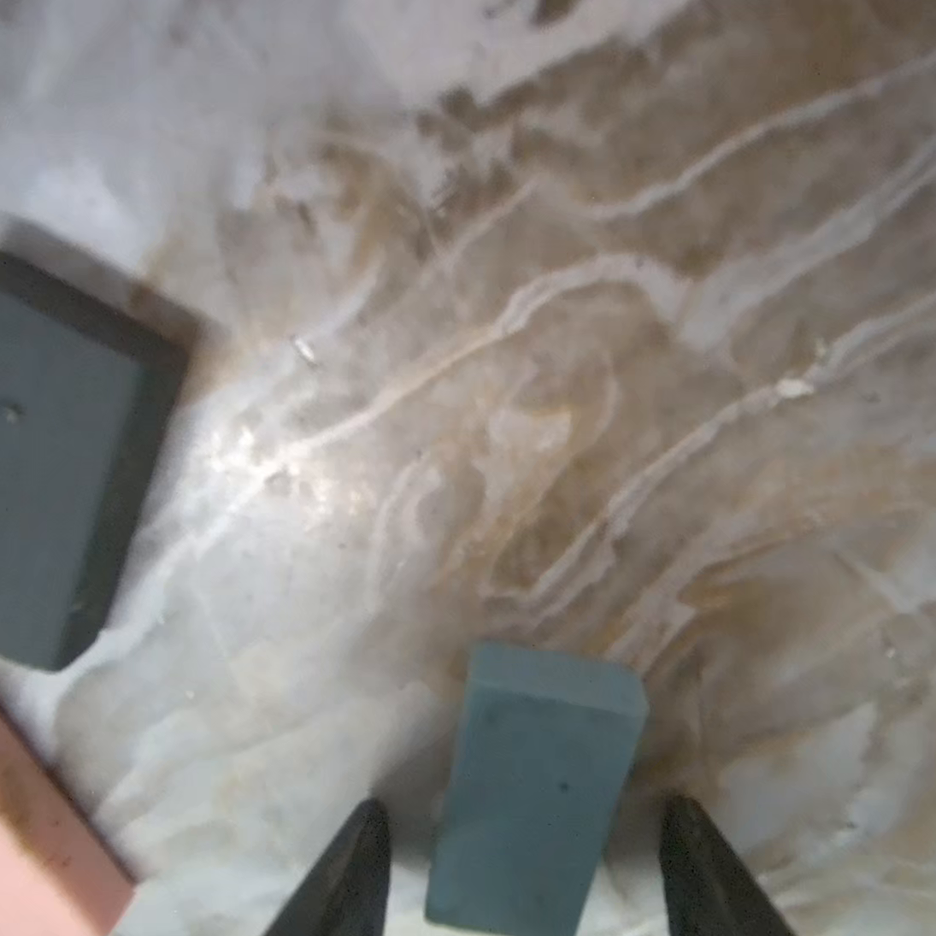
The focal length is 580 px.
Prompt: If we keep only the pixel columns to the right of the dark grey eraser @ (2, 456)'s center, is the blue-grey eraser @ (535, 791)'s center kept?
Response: yes

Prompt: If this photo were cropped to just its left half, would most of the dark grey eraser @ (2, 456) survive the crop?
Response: yes

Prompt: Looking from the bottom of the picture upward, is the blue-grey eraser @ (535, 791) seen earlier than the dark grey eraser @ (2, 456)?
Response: yes

